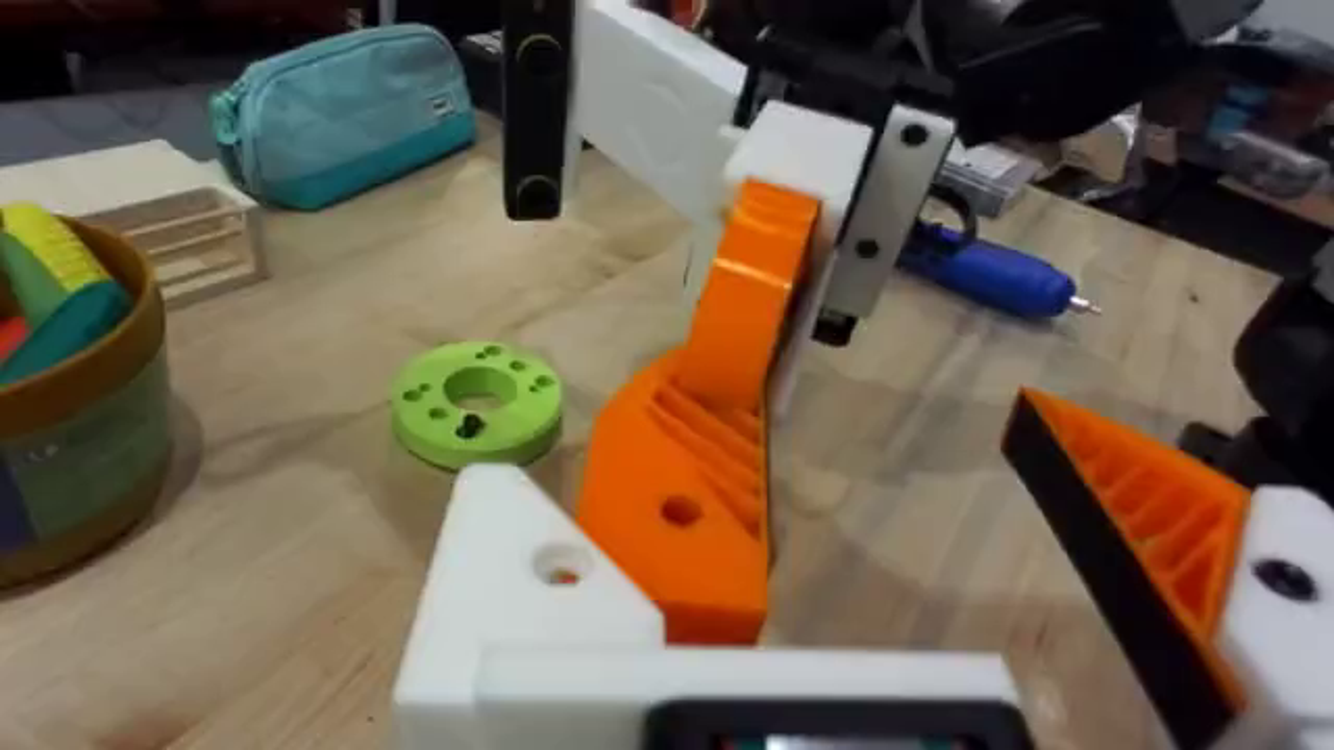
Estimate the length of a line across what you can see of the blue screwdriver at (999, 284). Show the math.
Physical size ≈ 4.5 cm
Opposite edges: (992, 305), (1012, 250)
Size in pixels = √((1012 − 992)² + (305 − 250)²) = 59 px
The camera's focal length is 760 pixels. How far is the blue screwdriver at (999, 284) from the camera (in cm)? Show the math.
Depth = focal length × physical size ÷ size in pixels = 760 × 4.5 ÷ 59 = 58.0 cm
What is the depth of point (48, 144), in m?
1.195
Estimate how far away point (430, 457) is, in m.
0.375
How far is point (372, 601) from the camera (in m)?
0.315
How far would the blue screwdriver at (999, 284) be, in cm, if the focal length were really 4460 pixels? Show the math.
Depth = focal length × physical size ÷ size in pixels = 4460 × 4.5 ÷ 59 = 340.2 cm
